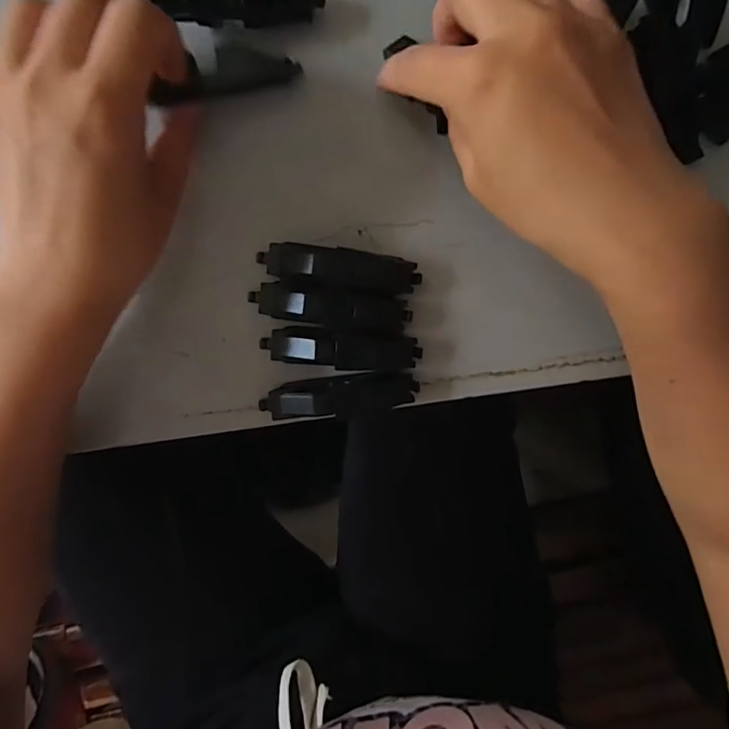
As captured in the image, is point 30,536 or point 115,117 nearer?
point 115,117

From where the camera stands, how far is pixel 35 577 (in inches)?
8.97

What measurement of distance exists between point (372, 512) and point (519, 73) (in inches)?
13.82

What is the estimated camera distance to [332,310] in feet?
0.820

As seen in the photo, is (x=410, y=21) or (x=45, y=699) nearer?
(x=410, y=21)

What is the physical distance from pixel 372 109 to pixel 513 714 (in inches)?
12.66

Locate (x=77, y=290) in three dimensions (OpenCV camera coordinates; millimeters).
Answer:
(-112, -29, 186)

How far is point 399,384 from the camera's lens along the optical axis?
0.858ft

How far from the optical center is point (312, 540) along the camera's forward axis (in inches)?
23.90

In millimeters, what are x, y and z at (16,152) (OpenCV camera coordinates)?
(-127, -78, 173)

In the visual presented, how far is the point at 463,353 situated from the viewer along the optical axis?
0.892 ft

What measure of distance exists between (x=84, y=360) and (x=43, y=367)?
0.019m

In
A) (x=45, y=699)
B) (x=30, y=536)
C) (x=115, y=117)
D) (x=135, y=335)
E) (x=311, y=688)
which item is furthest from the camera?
(x=45, y=699)

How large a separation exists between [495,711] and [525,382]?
0.577 feet

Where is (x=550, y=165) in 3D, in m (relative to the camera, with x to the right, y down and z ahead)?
(0.065, -0.071, 0.176)

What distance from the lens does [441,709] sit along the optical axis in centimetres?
27.6

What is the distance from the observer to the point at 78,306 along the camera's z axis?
189 mm

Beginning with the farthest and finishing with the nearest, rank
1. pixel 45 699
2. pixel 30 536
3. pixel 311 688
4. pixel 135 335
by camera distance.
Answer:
pixel 45 699
pixel 311 688
pixel 135 335
pixel 30 536

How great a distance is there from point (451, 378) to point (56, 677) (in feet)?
1.615

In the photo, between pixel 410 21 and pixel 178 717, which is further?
pixel 178 717

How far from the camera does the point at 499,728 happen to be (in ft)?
0.834

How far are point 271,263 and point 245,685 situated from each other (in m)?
0.336

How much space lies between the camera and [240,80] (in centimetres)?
22.7
